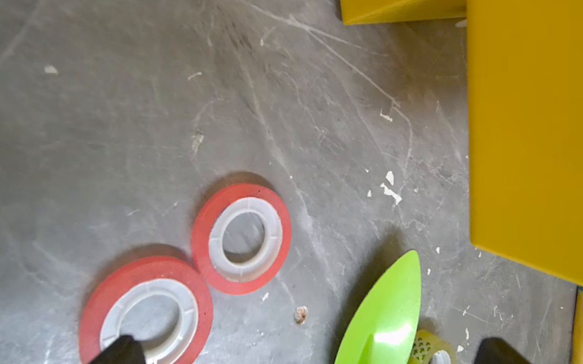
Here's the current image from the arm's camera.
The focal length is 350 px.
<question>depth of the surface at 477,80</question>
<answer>Around 6 in</answer>
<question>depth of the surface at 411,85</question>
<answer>Around 10 in</answer>
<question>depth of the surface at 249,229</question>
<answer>Around 7 in</answer>
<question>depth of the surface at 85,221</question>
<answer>Around 6 in</answer>
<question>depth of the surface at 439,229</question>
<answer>Around 11 in</answer>
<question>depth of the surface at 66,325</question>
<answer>Around 6 in</answer>
